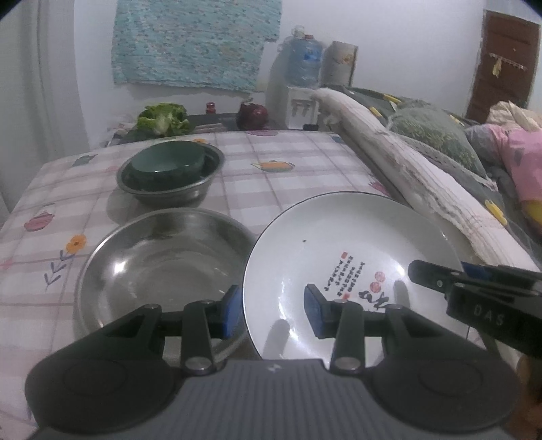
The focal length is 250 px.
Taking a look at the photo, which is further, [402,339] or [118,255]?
[118,255]

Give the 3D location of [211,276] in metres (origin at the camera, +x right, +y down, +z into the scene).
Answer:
(-0.065, 0.051, 0.261)

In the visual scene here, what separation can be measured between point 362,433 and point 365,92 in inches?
42.00

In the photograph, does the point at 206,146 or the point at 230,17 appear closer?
the point at 206,146

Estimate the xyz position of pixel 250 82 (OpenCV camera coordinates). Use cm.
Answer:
(-18.3, -122.2, 185.4)

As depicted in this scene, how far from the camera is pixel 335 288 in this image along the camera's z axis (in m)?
0.186

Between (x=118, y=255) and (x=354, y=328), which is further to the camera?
(x=118, y=255)

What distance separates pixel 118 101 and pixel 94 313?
7.333 ft

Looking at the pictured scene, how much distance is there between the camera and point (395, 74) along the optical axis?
1.847 m

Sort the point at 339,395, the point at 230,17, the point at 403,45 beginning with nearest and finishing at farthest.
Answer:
1. the point at 339,395
2. the point at 230,17
3. the point at 403,45

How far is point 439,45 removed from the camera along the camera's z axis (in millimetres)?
1603

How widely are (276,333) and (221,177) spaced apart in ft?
1.042

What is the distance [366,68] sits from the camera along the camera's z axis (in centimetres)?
179.5

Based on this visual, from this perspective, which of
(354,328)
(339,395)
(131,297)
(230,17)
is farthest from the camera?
(230,17)

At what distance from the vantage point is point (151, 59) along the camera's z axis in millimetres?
1519

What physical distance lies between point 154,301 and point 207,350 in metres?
0.196

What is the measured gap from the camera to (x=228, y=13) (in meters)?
1.418

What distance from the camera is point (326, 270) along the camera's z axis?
0.194m

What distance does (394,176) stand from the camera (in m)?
0.466

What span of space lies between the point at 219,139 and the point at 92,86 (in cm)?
161.5

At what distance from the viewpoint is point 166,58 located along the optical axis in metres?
1.561

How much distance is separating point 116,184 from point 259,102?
6.323ft

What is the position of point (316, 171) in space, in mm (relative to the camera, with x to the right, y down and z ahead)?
(80, -105, 456)
